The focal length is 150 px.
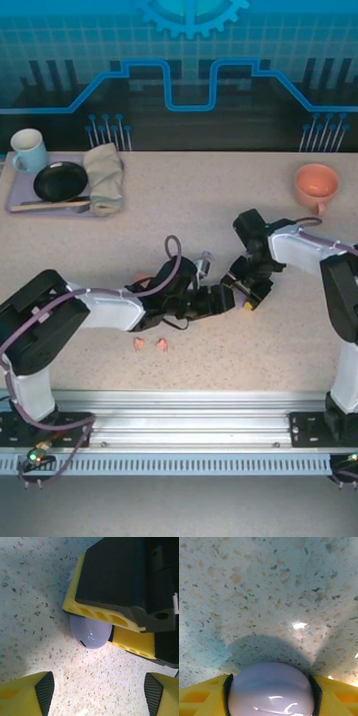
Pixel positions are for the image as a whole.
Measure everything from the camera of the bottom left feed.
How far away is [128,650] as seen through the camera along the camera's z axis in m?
0.137

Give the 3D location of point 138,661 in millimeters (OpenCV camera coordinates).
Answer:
(77, 55, 223)

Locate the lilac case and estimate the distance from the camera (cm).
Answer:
[89,634], 11.3 cm

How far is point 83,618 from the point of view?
0.110 m

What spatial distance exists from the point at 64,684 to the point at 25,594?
0.258 ft

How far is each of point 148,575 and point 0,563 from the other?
0.086m

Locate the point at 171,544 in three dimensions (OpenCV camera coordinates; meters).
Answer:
(0.037, -0.037, 0.062)

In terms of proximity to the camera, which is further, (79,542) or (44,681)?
(79,542)

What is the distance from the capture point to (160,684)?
7.3 cm

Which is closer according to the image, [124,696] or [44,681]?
[44,681]

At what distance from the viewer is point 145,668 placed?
242 mm

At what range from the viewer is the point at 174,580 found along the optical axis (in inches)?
2.49

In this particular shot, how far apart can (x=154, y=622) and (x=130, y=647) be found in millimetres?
69

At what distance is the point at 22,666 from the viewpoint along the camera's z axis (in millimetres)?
101

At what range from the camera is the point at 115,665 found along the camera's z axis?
179 mm

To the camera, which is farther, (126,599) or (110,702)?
(110,702)

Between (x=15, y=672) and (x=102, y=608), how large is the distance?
73mm

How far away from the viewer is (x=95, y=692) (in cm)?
15.5
